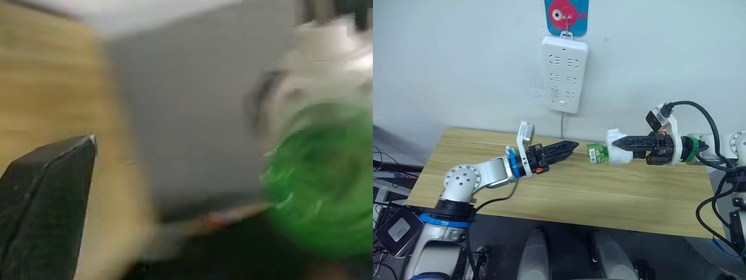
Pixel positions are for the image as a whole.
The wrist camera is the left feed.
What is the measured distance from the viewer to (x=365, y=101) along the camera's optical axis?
153 millimetres

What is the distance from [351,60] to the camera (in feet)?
0.544

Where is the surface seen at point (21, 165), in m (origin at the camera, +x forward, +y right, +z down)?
(0.077, -0.029, 0.004)

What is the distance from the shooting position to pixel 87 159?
9.8 cm

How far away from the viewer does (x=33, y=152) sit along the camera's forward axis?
0.085 m

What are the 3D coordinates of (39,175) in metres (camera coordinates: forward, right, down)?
(0.073, -0.024, 0.006)

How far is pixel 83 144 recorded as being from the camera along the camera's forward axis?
0.320ft

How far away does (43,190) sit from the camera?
0.071 meters

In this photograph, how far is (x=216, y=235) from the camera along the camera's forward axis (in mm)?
888

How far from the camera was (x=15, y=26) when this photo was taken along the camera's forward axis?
43.4 centimetres

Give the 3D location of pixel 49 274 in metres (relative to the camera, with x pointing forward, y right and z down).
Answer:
(0.072, -0.022, 0.021)

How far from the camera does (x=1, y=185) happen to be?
7.2cm
